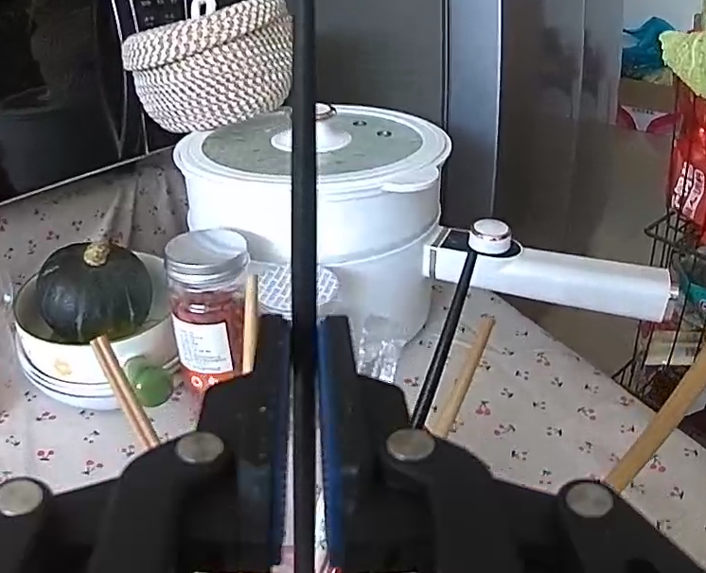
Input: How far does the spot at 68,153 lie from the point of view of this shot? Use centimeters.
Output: ~55.8 centimeters
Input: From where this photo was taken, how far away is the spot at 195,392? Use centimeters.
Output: ~41.8 centimeters
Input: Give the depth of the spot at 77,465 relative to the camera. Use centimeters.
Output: ~38.4 centimeters
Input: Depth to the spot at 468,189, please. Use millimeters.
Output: ~696 millimeters
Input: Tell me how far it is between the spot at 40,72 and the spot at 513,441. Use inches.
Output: ~21.6 inches
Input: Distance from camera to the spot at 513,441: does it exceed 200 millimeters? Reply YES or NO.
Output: YES
